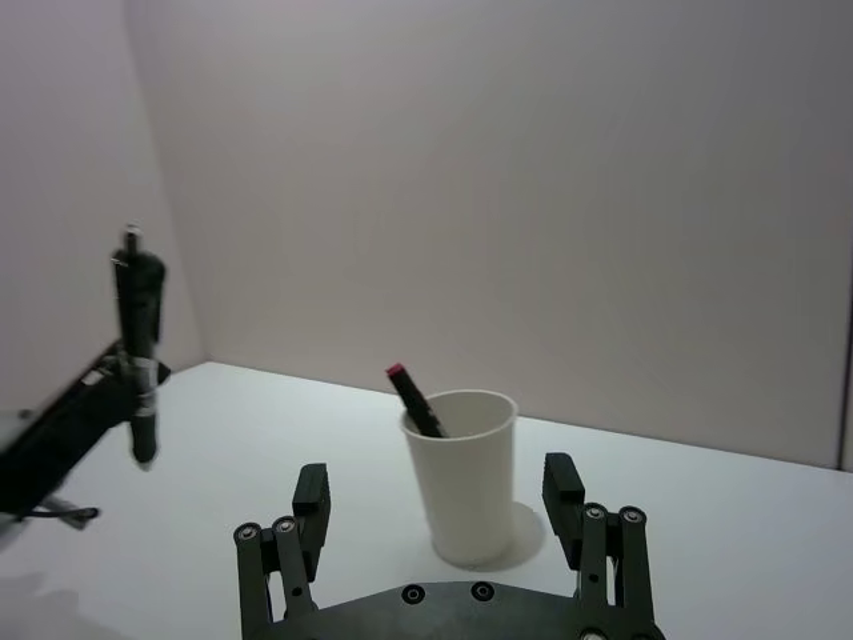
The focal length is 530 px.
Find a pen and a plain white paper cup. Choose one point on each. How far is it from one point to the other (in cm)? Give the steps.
Pen: at (419, 410), depth ≈ 39.3 cm
Plain white paper cup: at (463, 470), depth ≈ 36.0 cm
Difference in the image plane ≈ 4.7 cm
Depth difference = 39.3 − 36.0 = 3.3 cm
Total distance = √(difference in the image plane² + depth difference²) = √(4.7² + 3.3²) = 5.7 cm
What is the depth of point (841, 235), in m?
0.406
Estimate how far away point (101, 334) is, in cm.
81.2
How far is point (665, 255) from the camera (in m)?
0.485
